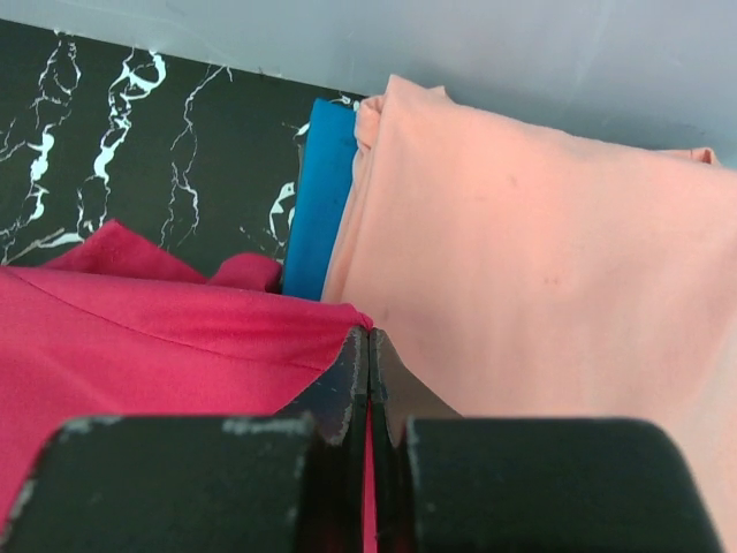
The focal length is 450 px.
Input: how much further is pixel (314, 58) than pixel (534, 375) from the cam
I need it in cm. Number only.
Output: 6.9
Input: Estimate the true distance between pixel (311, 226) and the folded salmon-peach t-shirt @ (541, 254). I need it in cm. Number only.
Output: 11.2
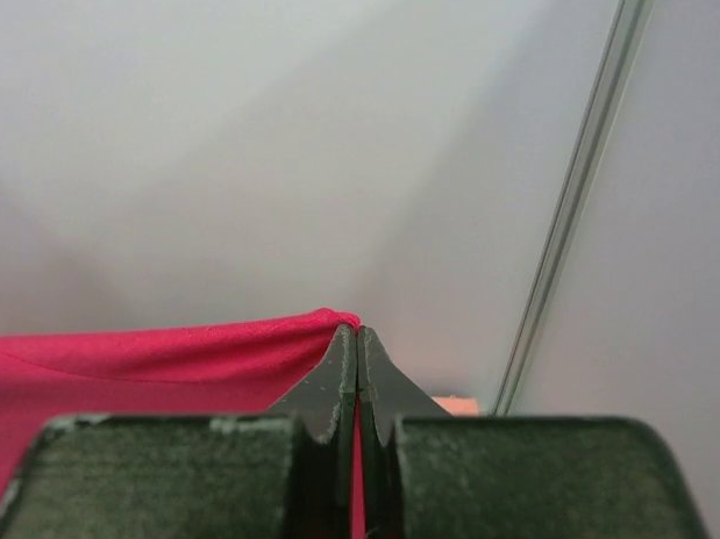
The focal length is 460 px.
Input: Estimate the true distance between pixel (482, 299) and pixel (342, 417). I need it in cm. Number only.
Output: 74.6
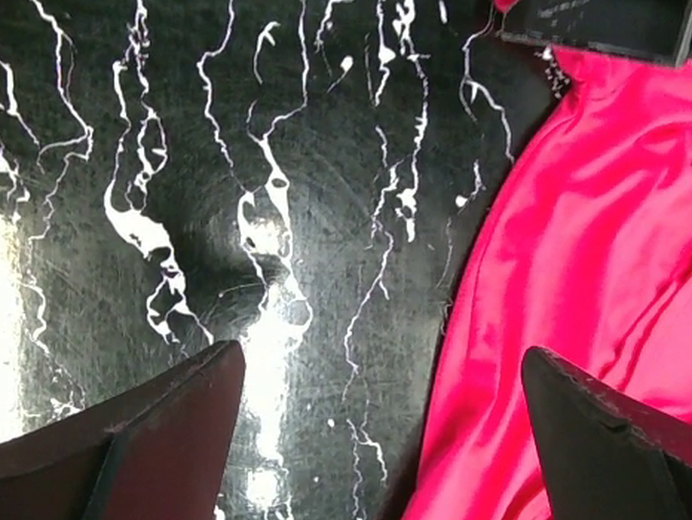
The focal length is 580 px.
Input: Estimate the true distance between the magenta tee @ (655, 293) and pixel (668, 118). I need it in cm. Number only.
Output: 10.7
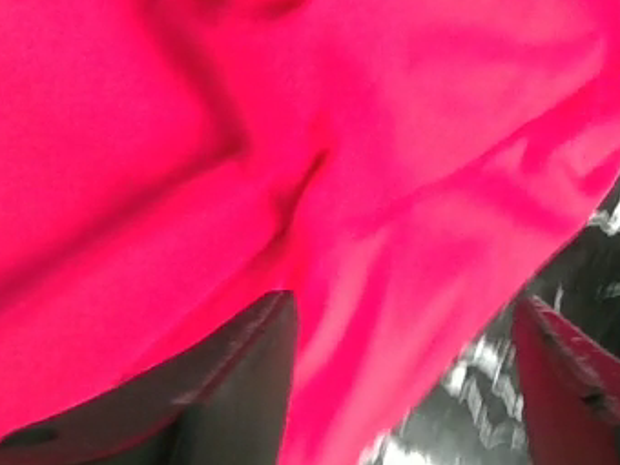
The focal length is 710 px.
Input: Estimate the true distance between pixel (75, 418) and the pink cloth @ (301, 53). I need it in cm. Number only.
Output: 14.8
